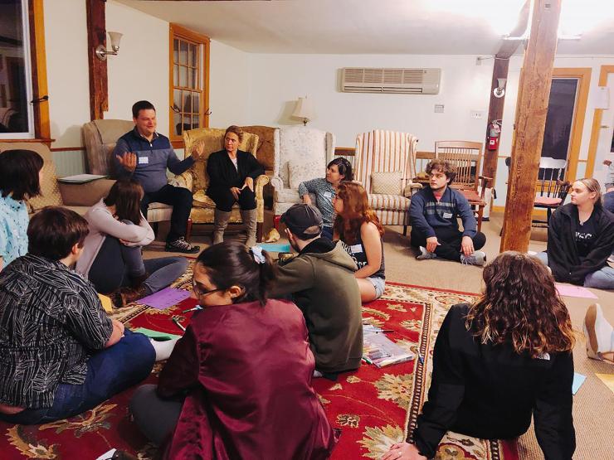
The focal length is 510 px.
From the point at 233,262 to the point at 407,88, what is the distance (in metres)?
6.51

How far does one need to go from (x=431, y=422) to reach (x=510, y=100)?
6345 millimetres

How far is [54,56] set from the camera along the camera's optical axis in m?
4.30

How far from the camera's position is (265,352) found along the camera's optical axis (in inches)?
53.7

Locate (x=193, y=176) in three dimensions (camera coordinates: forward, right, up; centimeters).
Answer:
(486, -107, 50)

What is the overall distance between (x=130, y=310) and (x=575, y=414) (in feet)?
7.39

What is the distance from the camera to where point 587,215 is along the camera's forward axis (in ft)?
12.2

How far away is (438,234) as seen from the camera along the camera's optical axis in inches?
176

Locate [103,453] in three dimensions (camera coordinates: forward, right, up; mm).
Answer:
(1699, -673, -740)

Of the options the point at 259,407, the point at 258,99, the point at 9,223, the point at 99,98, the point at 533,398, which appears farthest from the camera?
the point at 258,99

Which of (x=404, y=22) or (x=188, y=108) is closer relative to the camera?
(x=404, y=22)

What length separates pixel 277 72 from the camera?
25.7ft

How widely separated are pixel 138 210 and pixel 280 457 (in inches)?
74.8

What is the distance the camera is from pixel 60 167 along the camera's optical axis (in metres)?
4.52

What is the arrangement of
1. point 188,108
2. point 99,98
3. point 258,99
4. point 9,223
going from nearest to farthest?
1. point 9,223
2. point 99,98
3. point 188,108
4. point 258,99

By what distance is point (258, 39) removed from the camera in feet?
22.0

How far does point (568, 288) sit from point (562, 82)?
14.7ft

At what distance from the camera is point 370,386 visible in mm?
2215

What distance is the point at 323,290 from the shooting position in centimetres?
208

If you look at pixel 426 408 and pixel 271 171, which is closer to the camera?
pixel 426 408

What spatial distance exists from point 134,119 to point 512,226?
3.13 metres

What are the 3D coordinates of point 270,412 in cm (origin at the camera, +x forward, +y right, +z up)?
(137, -10, -49)

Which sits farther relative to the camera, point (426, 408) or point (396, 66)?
point (396, 66)
